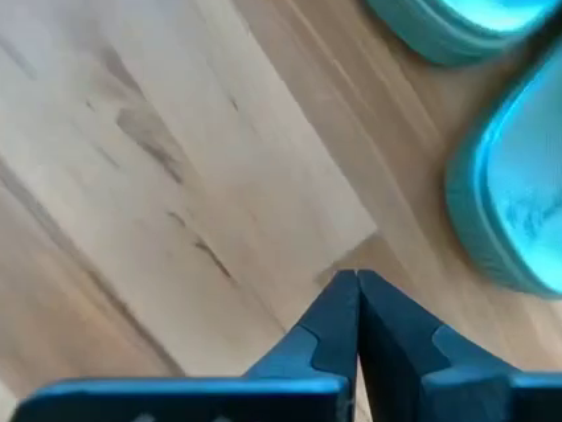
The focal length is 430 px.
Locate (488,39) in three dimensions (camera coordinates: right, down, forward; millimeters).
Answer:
(80, -66, 158)

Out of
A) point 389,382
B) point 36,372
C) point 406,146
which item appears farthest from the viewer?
point 406,146

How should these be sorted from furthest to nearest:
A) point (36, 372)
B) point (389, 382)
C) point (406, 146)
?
1. point (406, 146)
2. point (36, 372)
3. point (389, 382)

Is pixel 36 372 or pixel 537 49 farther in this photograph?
pixel 537 49

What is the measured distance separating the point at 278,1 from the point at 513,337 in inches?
6.74

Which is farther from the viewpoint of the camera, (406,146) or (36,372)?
(406,146)

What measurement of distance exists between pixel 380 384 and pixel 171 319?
9.4cm

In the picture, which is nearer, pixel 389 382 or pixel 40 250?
pixel 389 382

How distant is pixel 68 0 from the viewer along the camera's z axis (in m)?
0.15

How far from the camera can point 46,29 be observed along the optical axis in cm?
14.7

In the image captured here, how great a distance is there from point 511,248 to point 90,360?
0.16 m

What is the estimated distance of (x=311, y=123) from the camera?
0.538ft

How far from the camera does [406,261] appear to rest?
170mm

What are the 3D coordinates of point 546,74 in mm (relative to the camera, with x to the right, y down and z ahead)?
(105, -54, 161)

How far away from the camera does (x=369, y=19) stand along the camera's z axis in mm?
169

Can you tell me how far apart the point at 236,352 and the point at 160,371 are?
26mm

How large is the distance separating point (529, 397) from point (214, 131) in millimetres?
139

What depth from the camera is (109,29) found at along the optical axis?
0.15m

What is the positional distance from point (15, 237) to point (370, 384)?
122mm

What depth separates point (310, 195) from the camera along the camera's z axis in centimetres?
16.3

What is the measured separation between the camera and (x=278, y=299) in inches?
6.30

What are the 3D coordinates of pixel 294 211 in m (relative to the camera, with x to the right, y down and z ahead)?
(0.005, 0.000, 0.162)

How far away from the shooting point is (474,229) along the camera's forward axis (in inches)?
6.37
